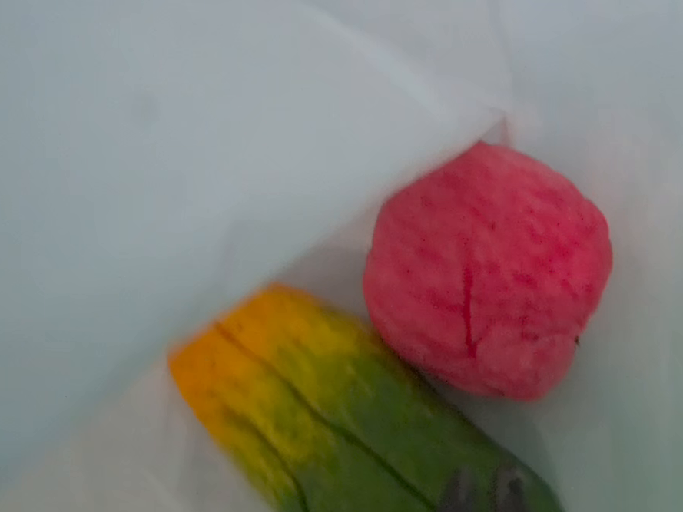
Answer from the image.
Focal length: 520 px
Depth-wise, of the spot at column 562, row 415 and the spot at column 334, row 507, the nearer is the spot at column 334, row 507.
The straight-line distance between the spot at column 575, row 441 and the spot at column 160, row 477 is 138 mm.
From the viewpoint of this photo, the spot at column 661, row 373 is 153 mm away.
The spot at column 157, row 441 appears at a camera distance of 204 mm.
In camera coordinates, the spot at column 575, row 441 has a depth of 157 mm.
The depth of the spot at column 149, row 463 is 204 mm.
